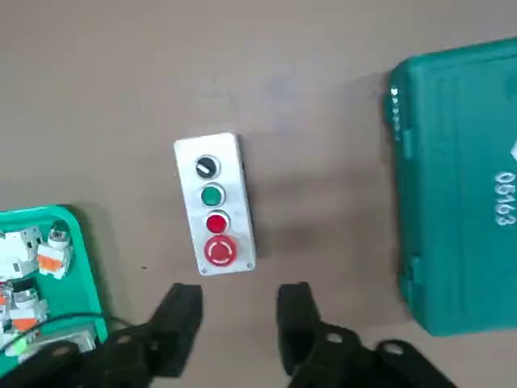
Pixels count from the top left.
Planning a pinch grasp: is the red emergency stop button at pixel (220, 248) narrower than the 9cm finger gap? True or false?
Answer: true
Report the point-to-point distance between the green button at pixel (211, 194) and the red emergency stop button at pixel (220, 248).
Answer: about 6.5cm
